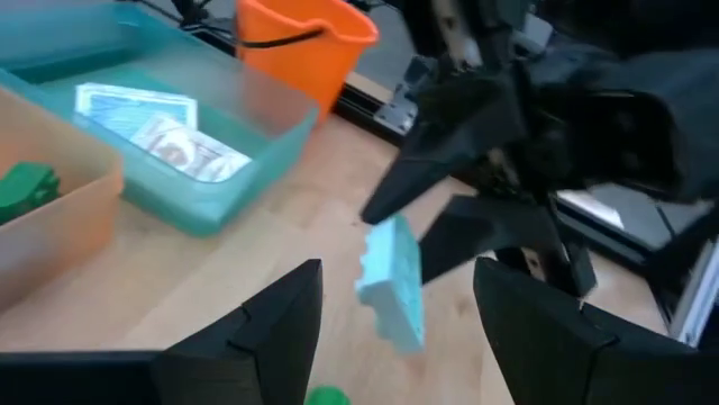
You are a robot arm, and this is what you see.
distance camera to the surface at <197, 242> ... 28.5cm
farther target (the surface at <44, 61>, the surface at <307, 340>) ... the surface at <44, 61>
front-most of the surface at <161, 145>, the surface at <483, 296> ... the surface at <483, 296>
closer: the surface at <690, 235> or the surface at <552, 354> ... the surface at <552, 354>
